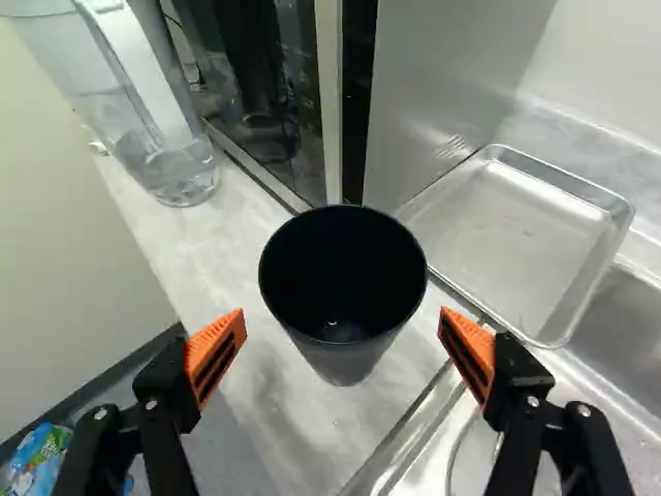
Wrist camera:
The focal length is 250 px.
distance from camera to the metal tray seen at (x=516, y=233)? ~0.357 m
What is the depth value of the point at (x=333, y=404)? ~0.238 m
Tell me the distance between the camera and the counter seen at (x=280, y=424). ~0.231 m
